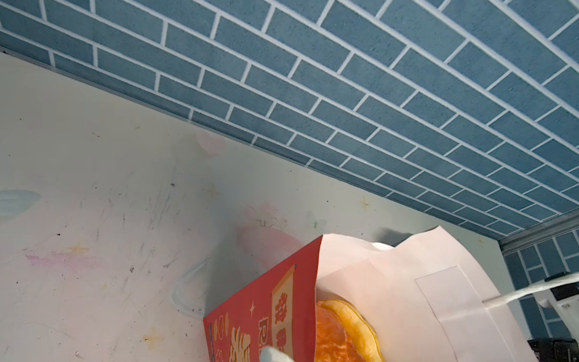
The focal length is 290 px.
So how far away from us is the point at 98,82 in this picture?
That's 0.489 m.
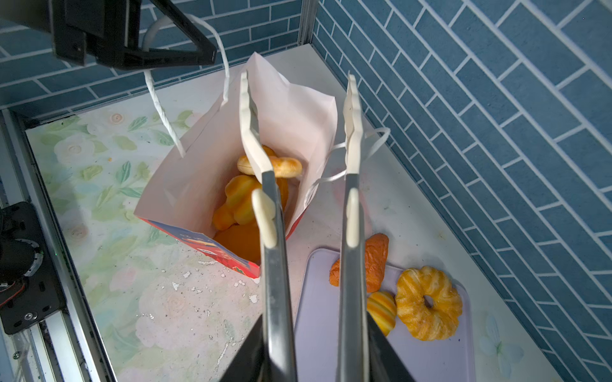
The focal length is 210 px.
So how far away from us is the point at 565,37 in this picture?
That's 0.291 m.
